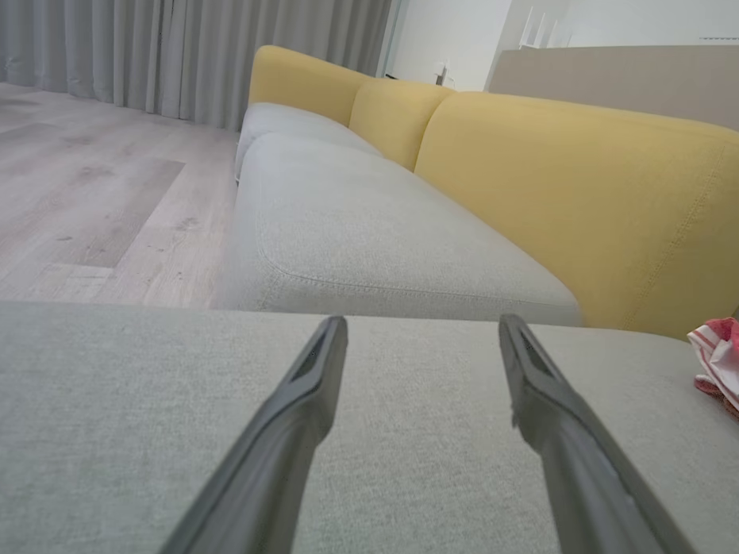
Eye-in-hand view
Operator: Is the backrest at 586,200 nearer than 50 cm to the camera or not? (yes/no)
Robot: No.
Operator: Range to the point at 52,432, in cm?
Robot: About 17.1 cm.
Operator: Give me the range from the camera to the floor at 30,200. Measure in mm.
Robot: About 1268 mm.
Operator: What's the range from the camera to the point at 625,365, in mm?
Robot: About 351 mm.
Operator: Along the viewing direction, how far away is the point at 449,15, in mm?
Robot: About 2143 mm.
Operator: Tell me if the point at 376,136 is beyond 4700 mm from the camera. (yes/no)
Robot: No.
